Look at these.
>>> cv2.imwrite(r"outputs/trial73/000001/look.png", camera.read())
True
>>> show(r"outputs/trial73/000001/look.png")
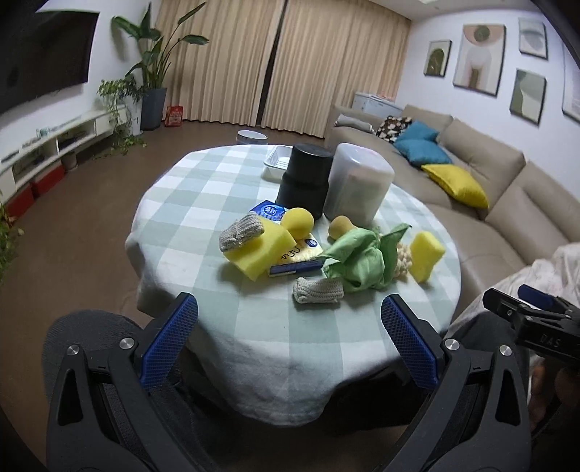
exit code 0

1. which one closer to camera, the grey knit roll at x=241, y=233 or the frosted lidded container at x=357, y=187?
the grey knit roll
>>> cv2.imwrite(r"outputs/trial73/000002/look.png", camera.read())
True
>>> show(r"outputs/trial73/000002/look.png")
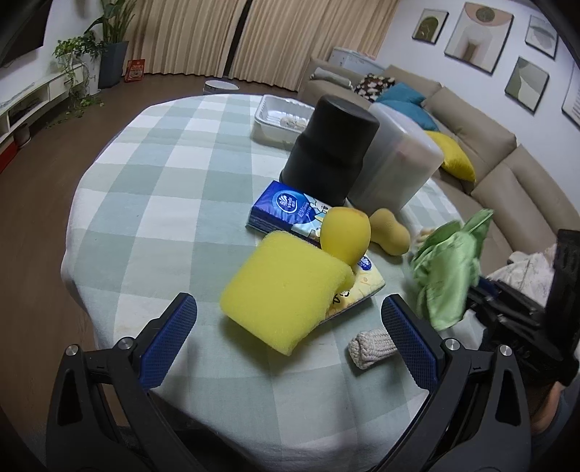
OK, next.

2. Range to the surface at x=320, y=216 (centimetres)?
approximately 20.2 centimetres
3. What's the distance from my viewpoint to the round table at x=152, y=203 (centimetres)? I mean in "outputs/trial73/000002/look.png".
approximately 18.6 centimetres
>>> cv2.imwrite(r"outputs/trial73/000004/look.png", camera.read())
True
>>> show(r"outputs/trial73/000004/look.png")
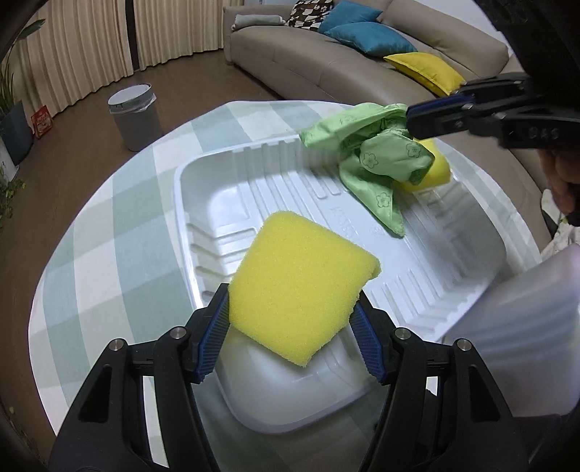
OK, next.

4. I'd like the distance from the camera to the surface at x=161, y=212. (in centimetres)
approximately 17.0 centimetres
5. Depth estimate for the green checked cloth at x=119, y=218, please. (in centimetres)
approximately 16.1 centimetres
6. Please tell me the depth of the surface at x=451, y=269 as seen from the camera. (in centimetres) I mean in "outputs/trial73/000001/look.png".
approximately 35.1 centimetres
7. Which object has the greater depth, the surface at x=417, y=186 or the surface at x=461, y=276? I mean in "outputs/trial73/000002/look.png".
the surface at x=417, y=186
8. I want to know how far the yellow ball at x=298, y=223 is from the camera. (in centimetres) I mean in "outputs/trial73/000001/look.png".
approximately 26.8 centimetres
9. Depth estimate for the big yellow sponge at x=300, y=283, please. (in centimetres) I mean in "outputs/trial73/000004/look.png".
approximately 10.0 centimetres
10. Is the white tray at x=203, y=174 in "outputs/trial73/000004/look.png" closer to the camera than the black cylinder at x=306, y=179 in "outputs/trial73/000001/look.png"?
yes
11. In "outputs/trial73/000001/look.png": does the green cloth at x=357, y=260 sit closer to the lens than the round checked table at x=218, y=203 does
yes
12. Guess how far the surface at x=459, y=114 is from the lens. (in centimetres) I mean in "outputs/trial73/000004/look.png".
approximately 9.6 centimetres
